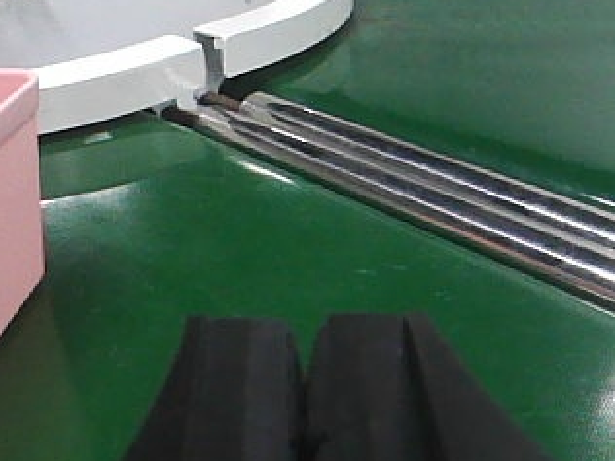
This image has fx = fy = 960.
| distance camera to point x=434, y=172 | 22.0 inches |
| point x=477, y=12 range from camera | 33.3 inches |
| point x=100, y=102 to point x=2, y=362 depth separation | 7.8 inches |
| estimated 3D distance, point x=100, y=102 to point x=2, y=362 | 9.5 inches |
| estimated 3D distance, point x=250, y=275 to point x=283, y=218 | 2.3 inches |
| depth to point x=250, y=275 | 18.4 inches |
